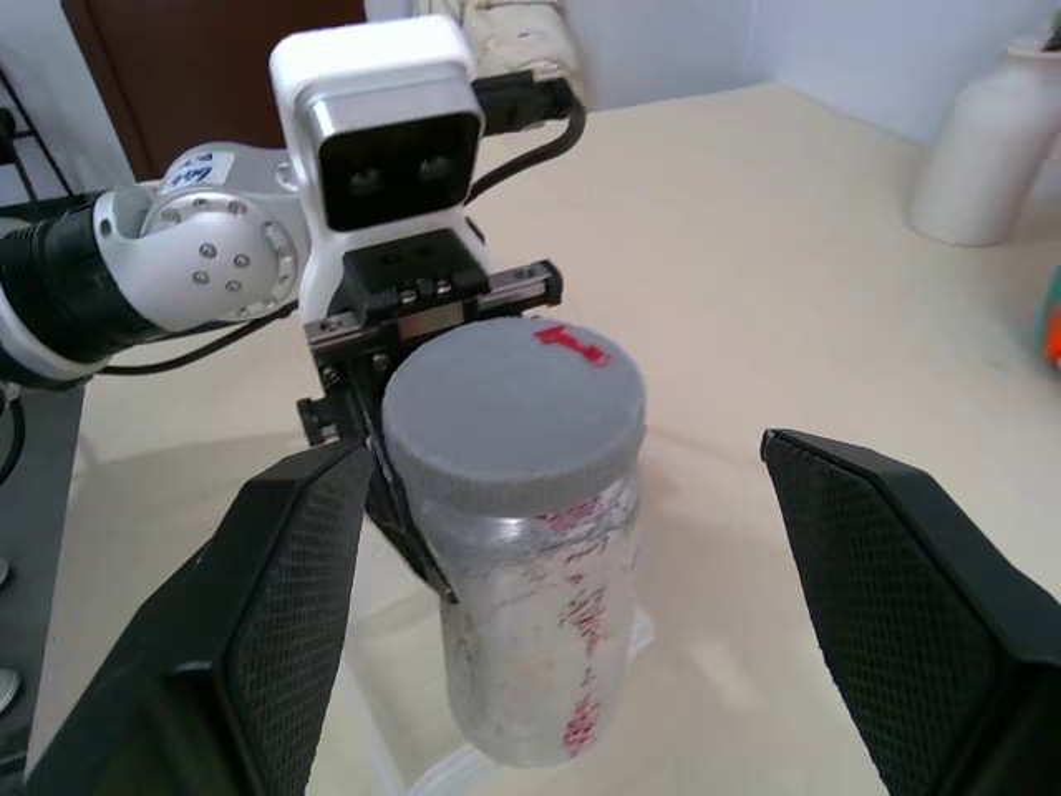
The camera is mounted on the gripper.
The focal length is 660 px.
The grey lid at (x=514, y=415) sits 12 centimetres from the camera.
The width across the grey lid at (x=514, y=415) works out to 5 centimetres.
